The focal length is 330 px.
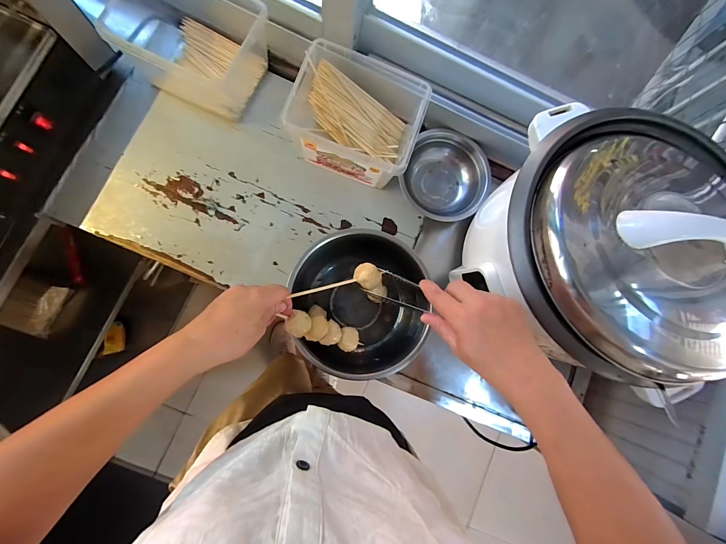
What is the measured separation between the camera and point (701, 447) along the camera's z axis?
43.3 centimetres

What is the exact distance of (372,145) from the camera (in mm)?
564

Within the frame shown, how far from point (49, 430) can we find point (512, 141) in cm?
66.7

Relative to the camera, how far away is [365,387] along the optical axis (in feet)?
4.29

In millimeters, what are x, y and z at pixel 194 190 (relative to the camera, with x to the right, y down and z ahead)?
(-290, -141, 560)

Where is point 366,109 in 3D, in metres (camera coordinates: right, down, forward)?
(0.006, -0.278, 0.557)

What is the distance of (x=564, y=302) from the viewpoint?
1.097ft

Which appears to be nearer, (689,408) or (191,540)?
(191,540)

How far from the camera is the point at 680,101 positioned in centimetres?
82.5

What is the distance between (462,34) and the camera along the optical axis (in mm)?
1654

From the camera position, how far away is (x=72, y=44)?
1.559 ft

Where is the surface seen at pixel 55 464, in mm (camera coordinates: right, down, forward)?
(-236, 147, 249)

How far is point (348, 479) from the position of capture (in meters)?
0.28

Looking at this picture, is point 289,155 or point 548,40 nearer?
point 289,155

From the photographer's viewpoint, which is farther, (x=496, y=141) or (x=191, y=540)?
(x=496, y=141)

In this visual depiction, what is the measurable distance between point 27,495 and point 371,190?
21.38 inches

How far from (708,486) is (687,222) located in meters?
0.34

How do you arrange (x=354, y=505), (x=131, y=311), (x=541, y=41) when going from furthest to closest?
1. (x=541, y=41)
2. (x=131, y=311)
3. (x=354, y=505)

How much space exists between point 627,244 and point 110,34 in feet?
2.31

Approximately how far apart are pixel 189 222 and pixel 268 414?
0.34m

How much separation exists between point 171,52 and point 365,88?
36.2 centimetres

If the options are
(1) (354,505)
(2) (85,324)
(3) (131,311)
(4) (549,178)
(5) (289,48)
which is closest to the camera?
(1) (354,505)

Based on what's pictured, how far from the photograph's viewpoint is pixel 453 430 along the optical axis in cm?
148.2
